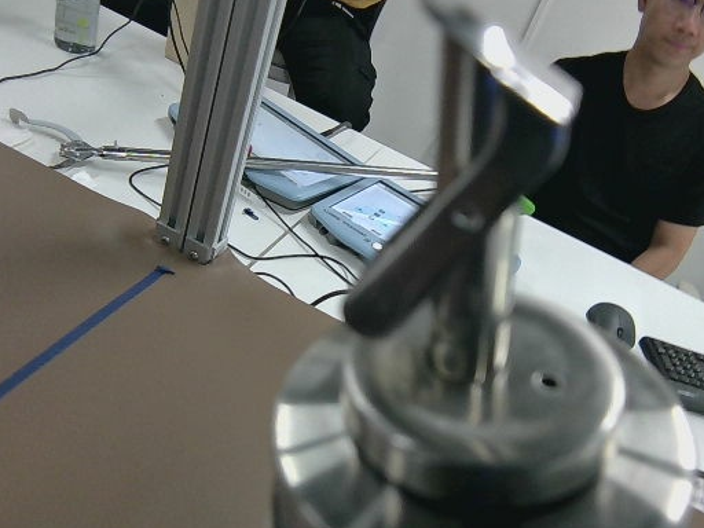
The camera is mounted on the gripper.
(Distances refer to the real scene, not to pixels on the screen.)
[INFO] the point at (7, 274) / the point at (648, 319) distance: 961mm
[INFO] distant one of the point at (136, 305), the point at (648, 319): the point at (648, 319)
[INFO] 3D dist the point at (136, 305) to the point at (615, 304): 753mm
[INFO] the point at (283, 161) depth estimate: 988mm
